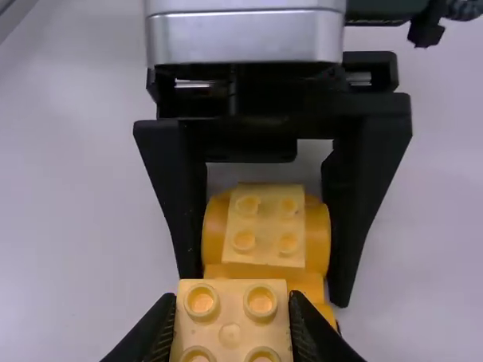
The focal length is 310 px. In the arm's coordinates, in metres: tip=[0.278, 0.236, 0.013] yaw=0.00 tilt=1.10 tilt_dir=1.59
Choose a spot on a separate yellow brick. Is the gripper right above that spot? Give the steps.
Separate yellow brick: pixel (229, 323)
Spot straight below the gripper: (231, 309)
Error right in the picture ≈ 0.000 m
Error up in the picture ≈ -0.006 m
Picture right, in the arm's axes = (cos(yaw), sin(yaw)) = (cos(0.00), sin(0.00)) = (1.000, 0.000)
Picture up, in the arm's axes = (-sin(yaw), cos(yaw)) = (0.000, 1.000)
Move = error right · picture right + error up · picture up = 0.000 · (1.000, 0.000) + (-0.006) · (0.000, 1.000) = (0.000, -0.006) m
Goal = tip + move = (0.278, 0.236) + (0.000, -0.006) = (0.278, 0.230) m
Length of the move = √(0.000² + (-0.006)²) = 0.006 m
Lined up (within 0.02 m)? 0.006 < 0.02, so yes
